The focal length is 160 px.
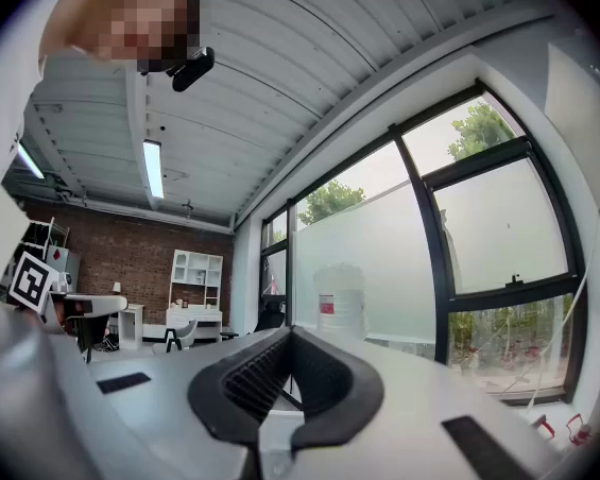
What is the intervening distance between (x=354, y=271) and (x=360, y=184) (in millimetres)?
1104

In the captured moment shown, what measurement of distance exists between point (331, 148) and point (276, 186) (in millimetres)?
1024

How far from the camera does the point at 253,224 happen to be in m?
3.01

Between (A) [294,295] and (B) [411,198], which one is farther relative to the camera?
(A) [294,295]

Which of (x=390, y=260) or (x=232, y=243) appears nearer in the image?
(x=390, y=260)

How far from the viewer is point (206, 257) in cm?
311.9

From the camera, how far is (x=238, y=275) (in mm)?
3062

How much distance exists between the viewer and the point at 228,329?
302.8 cm

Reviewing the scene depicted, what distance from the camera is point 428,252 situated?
0.94m

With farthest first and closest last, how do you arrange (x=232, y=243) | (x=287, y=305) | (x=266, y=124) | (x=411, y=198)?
(x=232, y=243) > (x=287, y=305) > (x=266, y=124) > (x=411, y=198)

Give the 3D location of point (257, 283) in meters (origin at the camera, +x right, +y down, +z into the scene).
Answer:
(-0.772, 0.781, 2.775)

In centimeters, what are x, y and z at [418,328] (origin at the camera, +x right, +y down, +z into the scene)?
(83.3, 60.3, 87.2)

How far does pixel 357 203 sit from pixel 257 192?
1.75 metres

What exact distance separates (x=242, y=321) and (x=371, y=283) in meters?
2.33

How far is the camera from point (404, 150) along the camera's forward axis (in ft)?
3.62

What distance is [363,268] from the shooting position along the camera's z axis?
1.34m

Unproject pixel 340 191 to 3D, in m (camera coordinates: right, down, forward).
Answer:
(0.453, -0.544, 1.736)

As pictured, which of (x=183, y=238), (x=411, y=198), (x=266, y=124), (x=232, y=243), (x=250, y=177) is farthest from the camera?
(x=232, y=243)

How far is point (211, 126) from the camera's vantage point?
1445mm

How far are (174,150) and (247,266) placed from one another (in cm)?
213.5

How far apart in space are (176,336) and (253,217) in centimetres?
233.8

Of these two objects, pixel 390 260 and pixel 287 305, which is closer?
pixel 390 260

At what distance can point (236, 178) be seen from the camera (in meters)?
2.36
